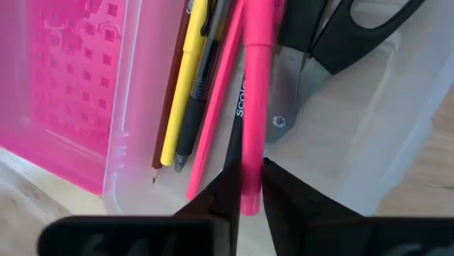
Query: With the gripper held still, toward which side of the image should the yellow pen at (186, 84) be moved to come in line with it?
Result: right
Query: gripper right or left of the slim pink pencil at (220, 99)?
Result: right
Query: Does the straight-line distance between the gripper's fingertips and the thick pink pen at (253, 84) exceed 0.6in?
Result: yes
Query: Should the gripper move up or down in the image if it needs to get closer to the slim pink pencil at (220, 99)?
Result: up
